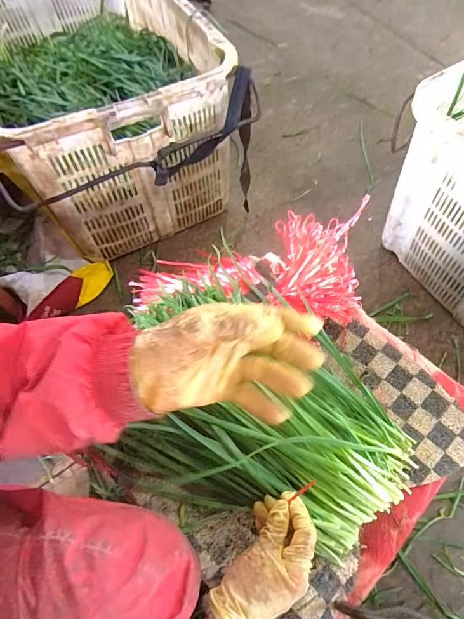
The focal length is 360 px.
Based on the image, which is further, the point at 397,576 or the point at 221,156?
the point at 221,156

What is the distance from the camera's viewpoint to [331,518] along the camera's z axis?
33.8 centimetres

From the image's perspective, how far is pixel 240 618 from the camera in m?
0.261

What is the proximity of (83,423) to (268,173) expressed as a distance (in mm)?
1006

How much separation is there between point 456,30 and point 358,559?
1.825 m

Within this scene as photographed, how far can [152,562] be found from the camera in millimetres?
230

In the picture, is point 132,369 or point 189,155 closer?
point 132,369

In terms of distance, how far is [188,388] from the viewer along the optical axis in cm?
26.9

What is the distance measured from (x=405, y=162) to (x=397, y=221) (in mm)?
137

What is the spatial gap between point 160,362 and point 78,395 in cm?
5.8

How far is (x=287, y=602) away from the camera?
0.870ft

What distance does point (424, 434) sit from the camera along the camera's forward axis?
16.85 inches

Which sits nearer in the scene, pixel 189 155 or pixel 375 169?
pixel 189 155

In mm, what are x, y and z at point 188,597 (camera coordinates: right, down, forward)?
(-32, 216, 242)

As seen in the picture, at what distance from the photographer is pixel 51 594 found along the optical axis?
0.677ft

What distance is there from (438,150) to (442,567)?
745 mm

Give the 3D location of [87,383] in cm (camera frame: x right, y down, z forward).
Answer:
(-9.8, 5.6, 26.1)

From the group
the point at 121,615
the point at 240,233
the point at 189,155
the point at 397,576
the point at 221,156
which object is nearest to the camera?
the point at 121,615

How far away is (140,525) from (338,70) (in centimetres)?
152.6

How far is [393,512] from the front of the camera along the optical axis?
1.278 feet

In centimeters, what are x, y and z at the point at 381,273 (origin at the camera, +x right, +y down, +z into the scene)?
(38.9, -7.8, 91.6)

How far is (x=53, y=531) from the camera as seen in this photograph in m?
0.232

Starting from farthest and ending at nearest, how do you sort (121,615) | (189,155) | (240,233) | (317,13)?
(317,13)
(240,233)
(189,155)
(121,615)
